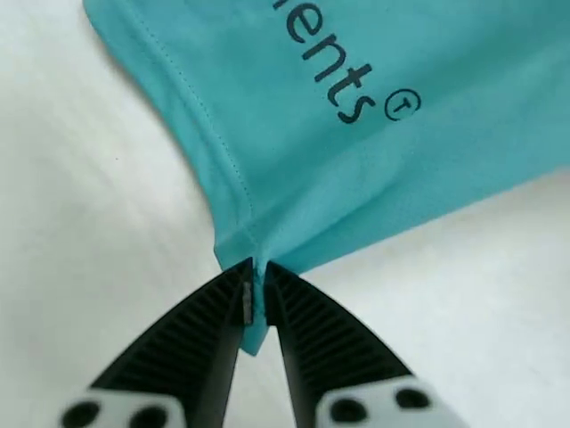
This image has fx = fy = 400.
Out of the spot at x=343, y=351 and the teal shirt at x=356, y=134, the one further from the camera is the teal shirt at x=356, y=134.
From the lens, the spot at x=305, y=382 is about 8.4 centimeters away.
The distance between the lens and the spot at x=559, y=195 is 16.2 centimeters.
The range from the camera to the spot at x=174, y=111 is 16.9 centimeters.
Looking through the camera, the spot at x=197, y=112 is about 16.6 centimeters away.
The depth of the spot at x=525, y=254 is 16.9 centimeters.
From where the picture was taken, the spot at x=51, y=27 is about 18.1 centimeters away.
